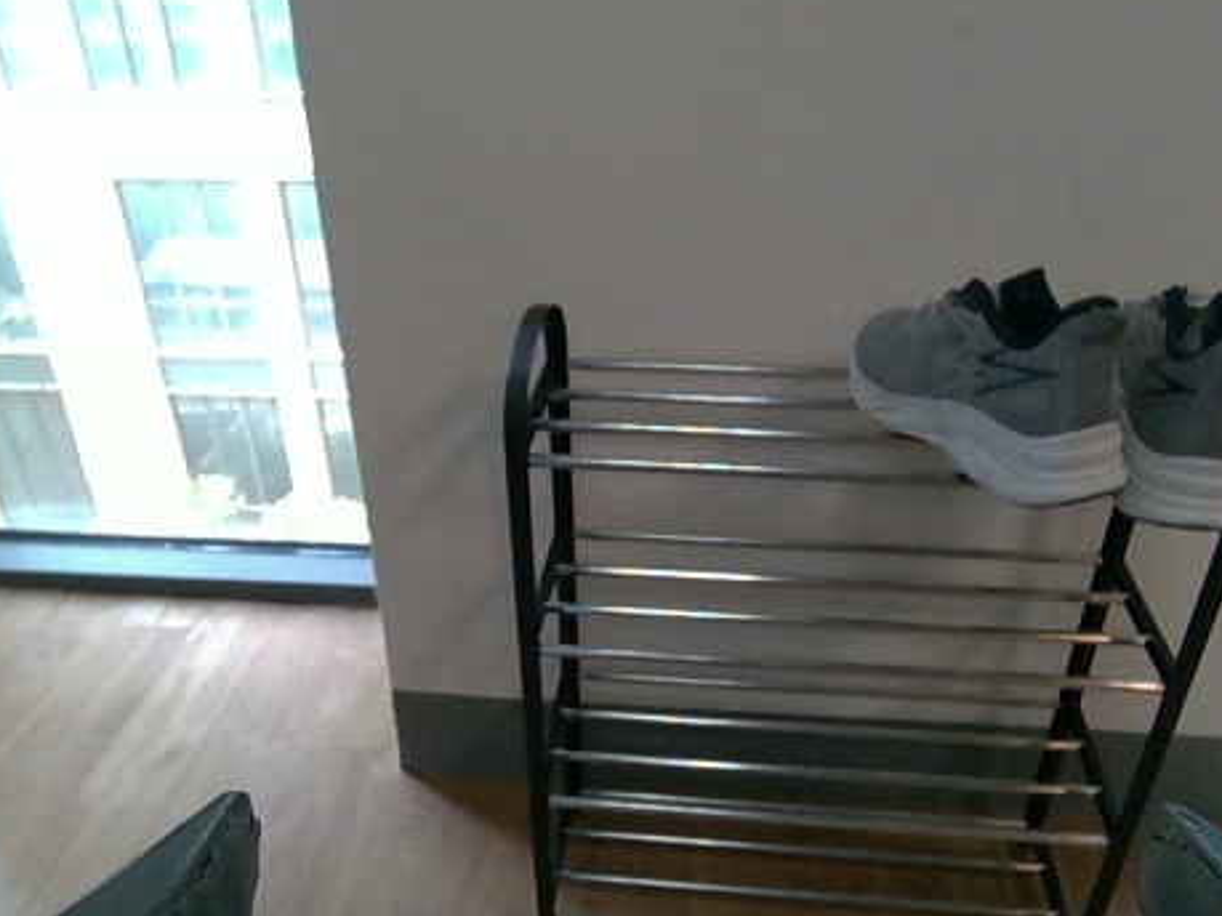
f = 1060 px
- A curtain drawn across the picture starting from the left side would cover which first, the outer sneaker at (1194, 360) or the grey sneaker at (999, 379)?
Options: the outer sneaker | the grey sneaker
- the grey sneaker
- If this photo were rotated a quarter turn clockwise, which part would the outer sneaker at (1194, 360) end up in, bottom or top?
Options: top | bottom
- bottom
